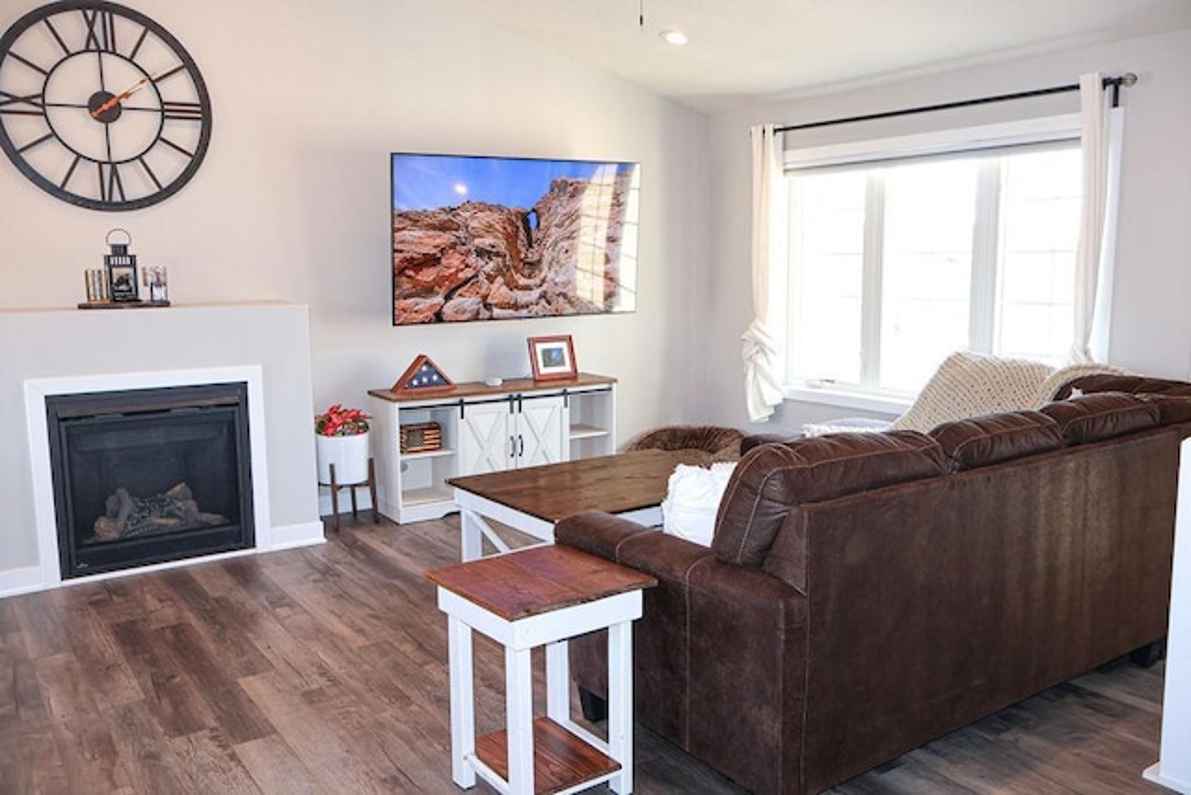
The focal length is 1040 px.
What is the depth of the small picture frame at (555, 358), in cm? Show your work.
Edges: (529, 358), (575, 358)
Real span ≈ 28.2 cm
Span in pixels = 575 − 529 = 46 px
Depth = focal length × real span ÷ span in pixels = 1040 × 28.2 ÷ 46 = 637.6 cm
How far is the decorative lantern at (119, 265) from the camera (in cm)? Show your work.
Edges: (117, 228), (124, 303)
Real span ≈ 35.2 cm
Span in pixels = √((124 − 117)² + (303 − 228)²) = 75 px
Depth = focal length × real span ÷ span in pixels = 1040 × 35.2 ÷ 75 = 488.1 cm
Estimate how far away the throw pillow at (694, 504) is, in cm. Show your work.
Edges: (721, 461), (694, 544)
Real span ≈ 24.2 cm
Span in pixels = √((721 − 694)² + (544 − 461)²) = 87 px
Depth = focal length × real span ÷ span in pixels = 1040 × 24.2 ÷ 87 = 289.3 cm
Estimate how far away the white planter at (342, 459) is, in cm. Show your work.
Edges: (316, 457), (369, 457)
Real span ≈ 28.3 cm
Span in pixels = 369 − 316 = 53 px
Depth = focal length × real span ÷ span in pixels = 1040 × 28.3 ÷ 53 = 555.3 cm
